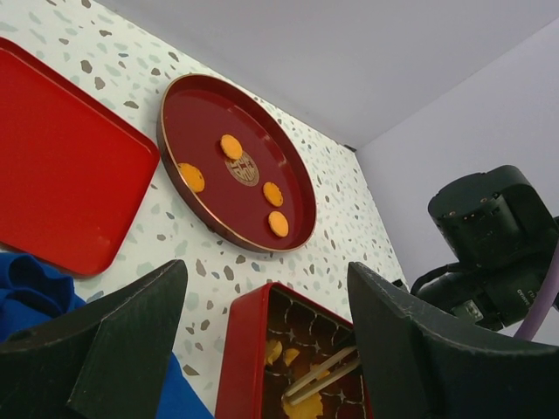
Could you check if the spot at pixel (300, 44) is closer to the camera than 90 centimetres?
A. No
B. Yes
B
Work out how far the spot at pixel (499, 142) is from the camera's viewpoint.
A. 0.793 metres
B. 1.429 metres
A
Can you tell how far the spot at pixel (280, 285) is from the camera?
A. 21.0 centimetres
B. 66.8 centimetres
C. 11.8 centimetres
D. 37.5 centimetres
D
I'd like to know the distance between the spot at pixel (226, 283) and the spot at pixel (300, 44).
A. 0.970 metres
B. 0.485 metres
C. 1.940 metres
B
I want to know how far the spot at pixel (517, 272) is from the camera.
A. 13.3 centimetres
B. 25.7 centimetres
B
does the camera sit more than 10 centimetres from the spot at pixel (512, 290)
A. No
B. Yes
B
